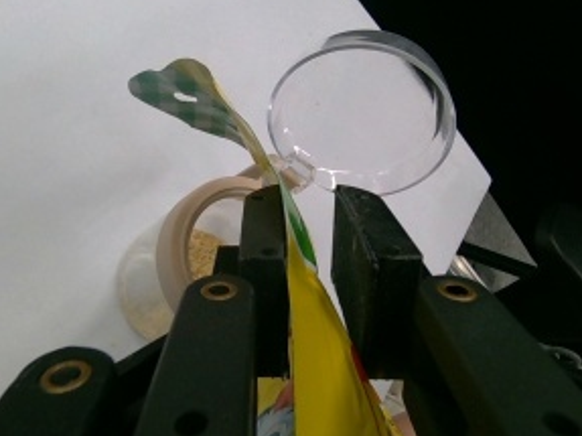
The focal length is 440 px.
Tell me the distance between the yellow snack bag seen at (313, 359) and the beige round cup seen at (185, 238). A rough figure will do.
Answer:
5 in
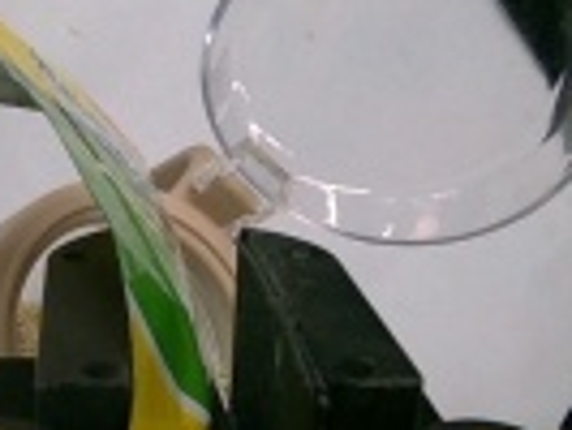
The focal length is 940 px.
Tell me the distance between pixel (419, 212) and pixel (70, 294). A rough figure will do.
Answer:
5 in
